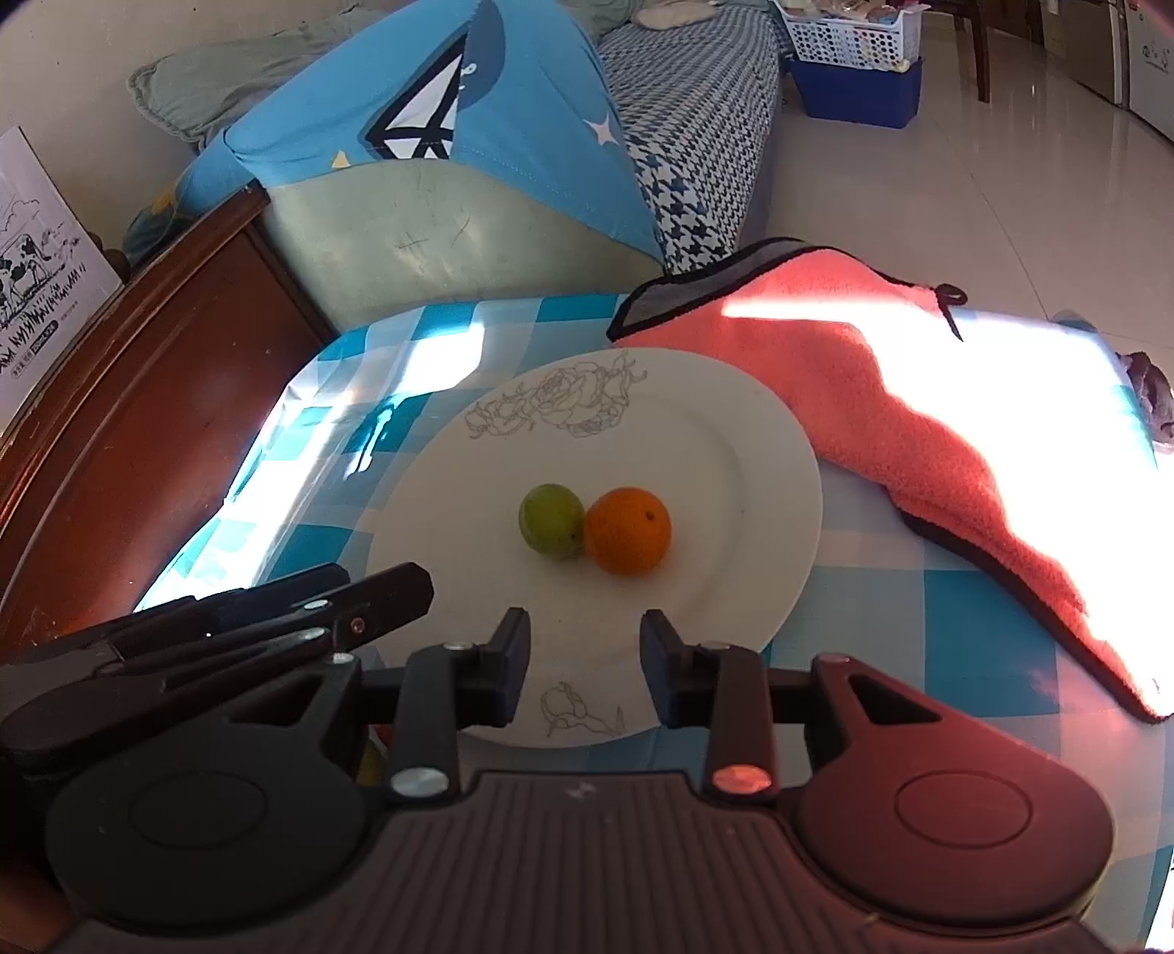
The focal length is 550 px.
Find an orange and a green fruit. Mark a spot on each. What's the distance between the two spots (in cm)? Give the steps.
Orange: pixel (628, 530), depth ~ 19.7 cm
Green fruit: pixel (552, 522), depth ~ 21.5 cm
Difference across the image ~ 2.8 cm
Depth difference = 21.5 - 19.7 = 1.8 cm
Distance = sqrt(difference across the image**2 + depth difference**2) = sqrt(2.8**2 + 1.8**2) = 3.3 cm
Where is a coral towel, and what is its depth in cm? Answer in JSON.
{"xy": [918, 412], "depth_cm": 18.5}
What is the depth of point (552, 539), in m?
0.216
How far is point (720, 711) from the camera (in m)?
0.074
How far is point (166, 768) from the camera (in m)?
0.048
